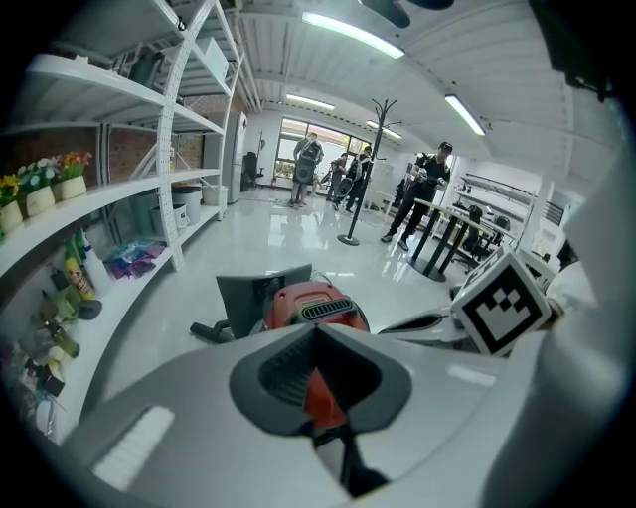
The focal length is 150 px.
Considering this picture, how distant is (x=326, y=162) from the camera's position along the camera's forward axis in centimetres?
473.9

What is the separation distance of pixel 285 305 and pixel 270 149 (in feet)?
17.56

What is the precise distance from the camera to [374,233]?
8.024 ft

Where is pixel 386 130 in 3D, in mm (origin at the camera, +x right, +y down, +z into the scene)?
(1951, -3493, 3288)

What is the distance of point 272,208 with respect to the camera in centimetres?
249.8

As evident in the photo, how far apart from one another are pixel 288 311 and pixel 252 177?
4.95 m

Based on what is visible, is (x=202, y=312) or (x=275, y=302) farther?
(x=202, y=312)

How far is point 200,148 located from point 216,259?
206.5 centimetres

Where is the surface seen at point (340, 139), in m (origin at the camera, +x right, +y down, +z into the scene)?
(0.819, -3.956, 4.382)

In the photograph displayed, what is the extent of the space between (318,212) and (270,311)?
280.2 cm

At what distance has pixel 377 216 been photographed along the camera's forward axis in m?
4.08

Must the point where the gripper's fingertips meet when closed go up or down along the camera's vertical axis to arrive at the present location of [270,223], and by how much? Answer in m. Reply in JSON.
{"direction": "up", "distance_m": 0.446}

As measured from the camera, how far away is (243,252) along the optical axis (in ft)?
3.74

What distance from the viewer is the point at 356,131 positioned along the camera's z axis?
4.24 metres

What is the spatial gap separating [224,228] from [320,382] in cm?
167.8

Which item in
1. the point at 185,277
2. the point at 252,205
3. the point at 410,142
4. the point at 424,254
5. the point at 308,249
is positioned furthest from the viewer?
the point at 410,142

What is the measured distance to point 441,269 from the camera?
5.193 feet

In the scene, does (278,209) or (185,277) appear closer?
(185,277)

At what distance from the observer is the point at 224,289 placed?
0.34 metres

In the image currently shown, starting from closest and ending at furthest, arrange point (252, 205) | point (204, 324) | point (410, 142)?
1. point (204, 324)
2. point (252, 205)
3. point (410, 142)

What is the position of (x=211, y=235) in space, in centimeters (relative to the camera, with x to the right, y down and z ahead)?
(-99.9, -18.2, 125.8)

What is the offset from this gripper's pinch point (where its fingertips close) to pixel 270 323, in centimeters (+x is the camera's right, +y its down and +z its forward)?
(-9.0, 7.1, 14.0)

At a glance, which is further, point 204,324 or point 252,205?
point 252,205

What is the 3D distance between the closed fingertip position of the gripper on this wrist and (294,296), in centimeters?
19.7

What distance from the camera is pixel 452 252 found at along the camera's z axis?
145.5 centimetres

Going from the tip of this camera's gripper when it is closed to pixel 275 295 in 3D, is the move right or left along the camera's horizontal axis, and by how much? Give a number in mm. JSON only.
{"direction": "left", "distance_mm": 91}

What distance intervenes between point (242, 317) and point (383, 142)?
625.2cm
